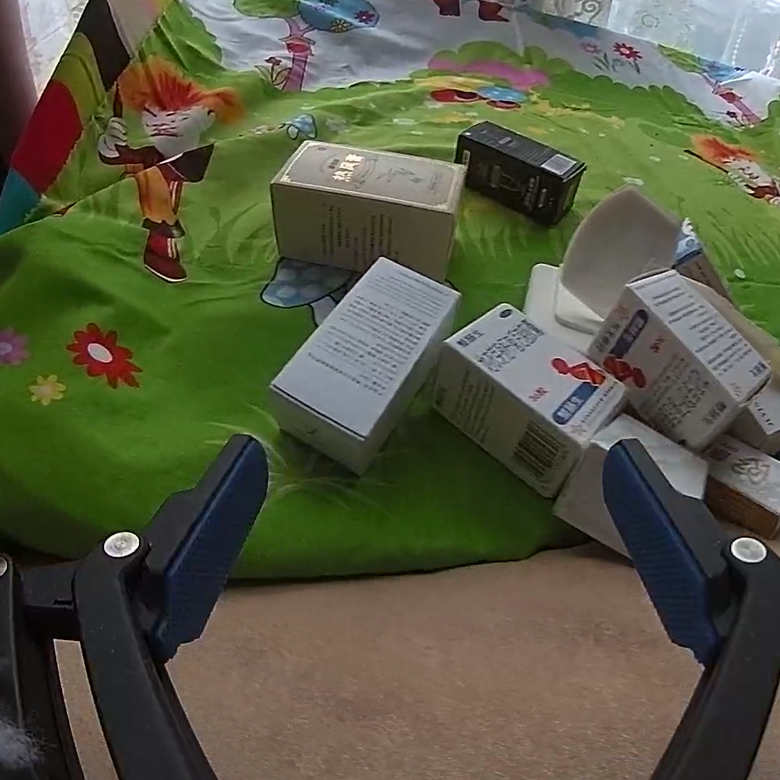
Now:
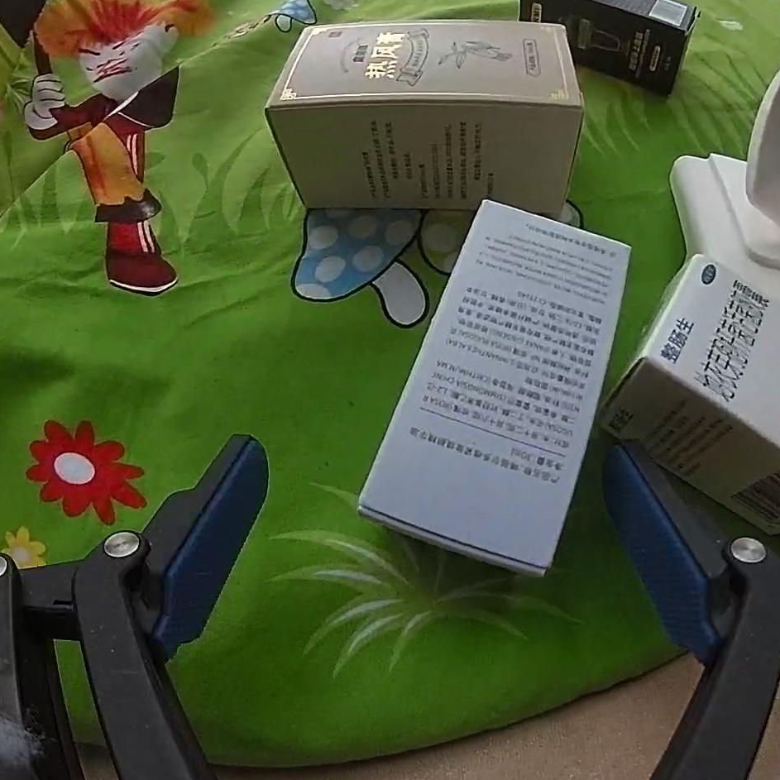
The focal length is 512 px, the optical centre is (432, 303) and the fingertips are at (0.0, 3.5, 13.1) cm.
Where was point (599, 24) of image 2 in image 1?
[506, 170]
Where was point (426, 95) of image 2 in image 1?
[363, 195]
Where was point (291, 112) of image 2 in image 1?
[285, 189]
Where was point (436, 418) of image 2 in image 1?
[323, 351]
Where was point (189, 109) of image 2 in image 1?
[214, 176]
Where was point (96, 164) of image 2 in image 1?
[147, 192]
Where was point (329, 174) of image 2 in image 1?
[298, 235]
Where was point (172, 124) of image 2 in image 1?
[202, 183]
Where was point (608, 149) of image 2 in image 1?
[488, 254]
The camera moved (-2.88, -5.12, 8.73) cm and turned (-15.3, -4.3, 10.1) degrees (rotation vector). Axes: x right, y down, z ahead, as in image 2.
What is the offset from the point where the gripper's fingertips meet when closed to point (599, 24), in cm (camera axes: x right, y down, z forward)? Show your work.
In image 1: (506, 170)
Lens distortion: too large to triangulate
Depth ≈ 20.4 cm
Right of the camera ≈ 7.8 cm
Down from the camera ≈ -13.0 cm
From the fingertips = (right, down, depth) - fingertips = (7.8, -13.0, 20.4) - (0.0, 3.5, 13.1) = (7.8, -16.5, 7.3) cm
Is that point where the fingertips would close? no
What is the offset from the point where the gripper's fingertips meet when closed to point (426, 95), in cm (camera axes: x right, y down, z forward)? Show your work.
In image 1: (363, 195)
Lens distortion: small
Without the rotation = (363, 195) rotated by (15.3, 4.3, -10.1) degrees = (365, 54)
Disparity in x = 365 - 426 = -61 px
Pixels from centre = 365 - 432 = -67 px
Depth = (focal length × move right - pixels from centre × move ahead) / disparity = (512 × (-2.88) - (-67) × 8.73) / (-61) = (-1474.56 - (-584.91)) / (-61) = -889.65 / (-61) = 14.6 cm
Right of the camera ≈ -0.2 cm
Down from the camera ≈ -6.2 cm
From the fingertips = (right, down, depth) - fingertips = (-0.2, -6.2, 14.6) - (0.0, 3.5, 13.1) = (-0.2, -9.7, 1.5) cm
Is that point where the fingertips would close? no
